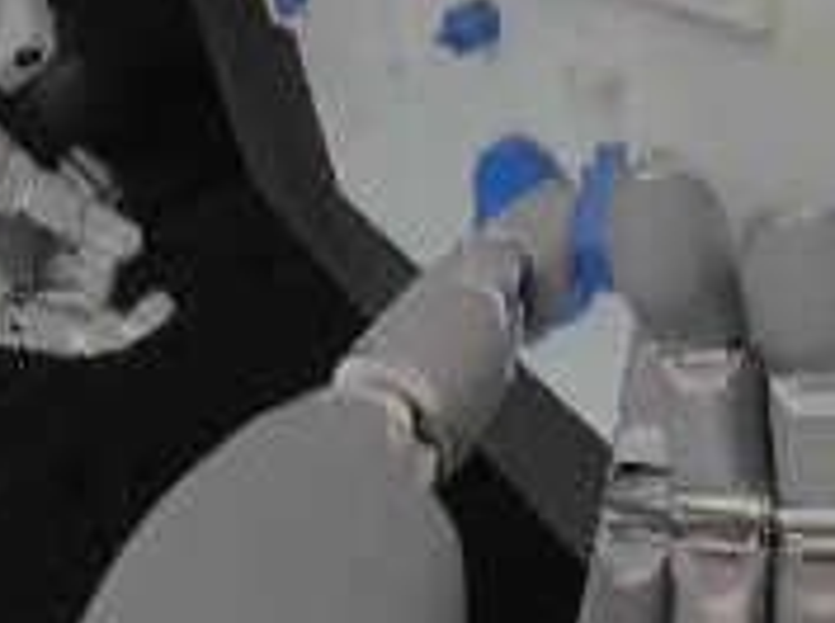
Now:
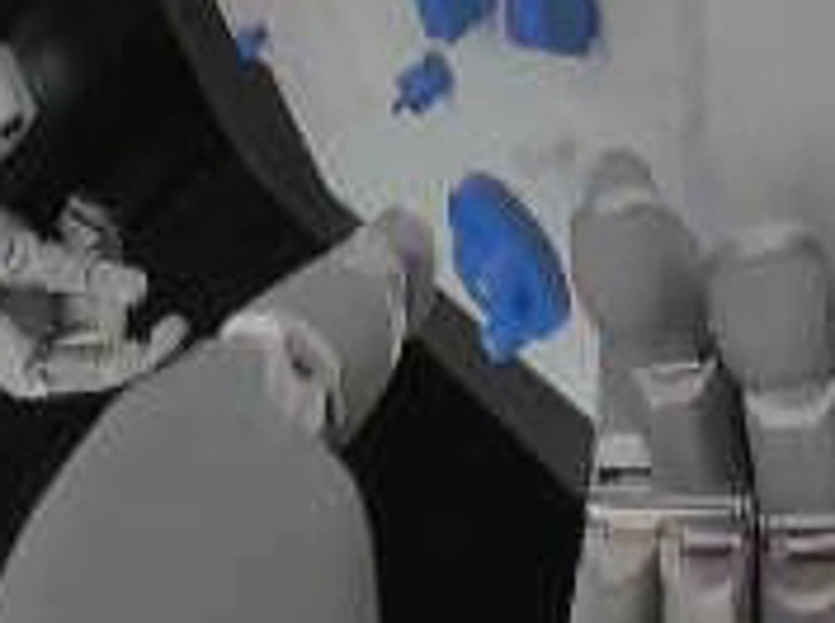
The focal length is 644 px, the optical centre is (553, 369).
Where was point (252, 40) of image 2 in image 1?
[286, 5]
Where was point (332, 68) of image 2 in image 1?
[368, 22]
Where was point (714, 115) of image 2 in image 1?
[785, 40]
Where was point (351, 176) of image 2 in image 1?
[365, 156]
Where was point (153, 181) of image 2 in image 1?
[163, 190]
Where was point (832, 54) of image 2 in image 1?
out of view
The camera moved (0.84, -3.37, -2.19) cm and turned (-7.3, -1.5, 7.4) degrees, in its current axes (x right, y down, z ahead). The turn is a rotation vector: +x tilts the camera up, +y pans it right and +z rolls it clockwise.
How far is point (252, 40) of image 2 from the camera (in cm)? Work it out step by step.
Match in image 1: (286, 5)
Lens distortion: too large to triangulate
Depth ≈ 28.6 cm
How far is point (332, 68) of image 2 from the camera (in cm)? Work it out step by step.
Match in image 1: (368, 22)
Lens distortion: too large to triangulate
Depth ≈ 26.7 cm
